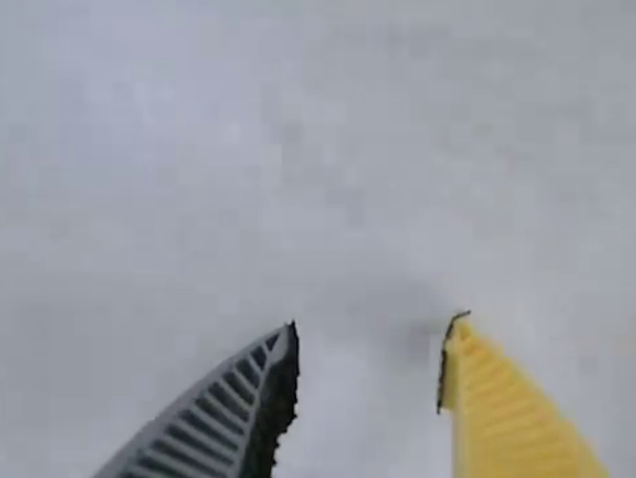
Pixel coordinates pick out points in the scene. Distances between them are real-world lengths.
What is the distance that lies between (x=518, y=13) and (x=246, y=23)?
57 mm

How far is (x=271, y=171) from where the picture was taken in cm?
13.5

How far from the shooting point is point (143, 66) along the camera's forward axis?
13.4 centimetres

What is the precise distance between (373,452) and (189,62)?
102 millimetres

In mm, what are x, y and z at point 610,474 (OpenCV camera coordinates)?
(71, 57, 140)

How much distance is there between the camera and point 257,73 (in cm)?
13.1

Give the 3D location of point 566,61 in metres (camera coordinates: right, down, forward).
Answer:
(0.051, -0.036, 0.122)

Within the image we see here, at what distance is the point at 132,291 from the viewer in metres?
0.146

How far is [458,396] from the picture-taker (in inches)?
4.30

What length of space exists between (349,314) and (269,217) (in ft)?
0.097

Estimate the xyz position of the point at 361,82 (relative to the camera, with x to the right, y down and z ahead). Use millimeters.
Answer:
(9, -33, 128)

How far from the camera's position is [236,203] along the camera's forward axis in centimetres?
13.8

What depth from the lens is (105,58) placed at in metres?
0.135

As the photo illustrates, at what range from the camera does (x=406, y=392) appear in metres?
0.143

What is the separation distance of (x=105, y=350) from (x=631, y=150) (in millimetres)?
130

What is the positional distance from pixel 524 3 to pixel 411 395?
0.296ft

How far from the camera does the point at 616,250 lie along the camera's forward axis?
12.9 cm

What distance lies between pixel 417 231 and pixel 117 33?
0.079m
